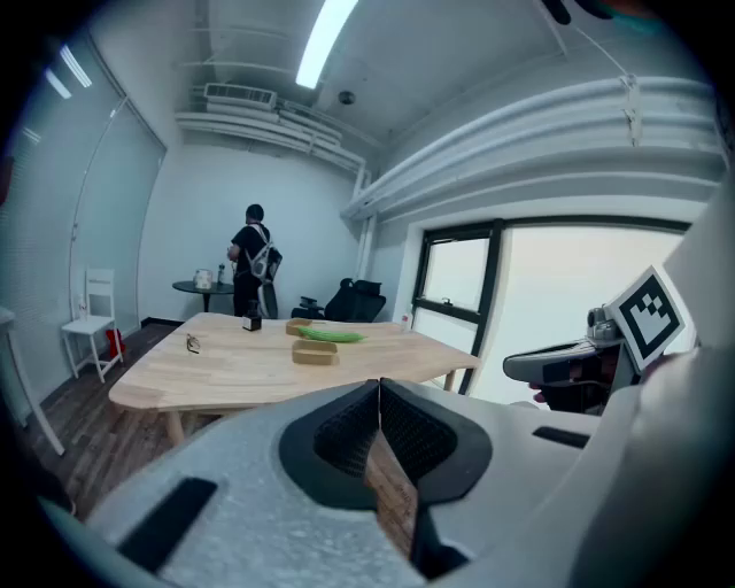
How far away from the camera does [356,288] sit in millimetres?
1906

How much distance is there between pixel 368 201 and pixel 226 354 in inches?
90.17

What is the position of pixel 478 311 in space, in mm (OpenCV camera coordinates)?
(941, 155, 1369)

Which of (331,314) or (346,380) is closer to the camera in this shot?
(346,380)

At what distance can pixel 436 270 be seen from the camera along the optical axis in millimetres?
1908

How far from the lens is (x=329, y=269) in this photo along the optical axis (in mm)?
2551

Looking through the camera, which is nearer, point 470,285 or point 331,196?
point 470,285

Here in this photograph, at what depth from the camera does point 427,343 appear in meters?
0.970

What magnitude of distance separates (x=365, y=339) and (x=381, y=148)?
2736mm

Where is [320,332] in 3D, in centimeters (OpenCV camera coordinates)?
(-22.3, 17.4, 75.7)

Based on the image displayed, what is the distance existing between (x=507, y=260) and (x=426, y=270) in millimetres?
908

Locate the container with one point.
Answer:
(315, 354)

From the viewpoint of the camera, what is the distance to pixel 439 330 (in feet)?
5.690

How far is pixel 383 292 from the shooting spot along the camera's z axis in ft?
7.218

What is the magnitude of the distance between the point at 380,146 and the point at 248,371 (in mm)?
2979

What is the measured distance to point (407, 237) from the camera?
6.324 ft

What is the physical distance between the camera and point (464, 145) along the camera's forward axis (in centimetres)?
94.4

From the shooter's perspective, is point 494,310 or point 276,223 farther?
point 276,223

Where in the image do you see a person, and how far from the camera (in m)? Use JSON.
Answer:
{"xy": [250, 263], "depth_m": 1.446}
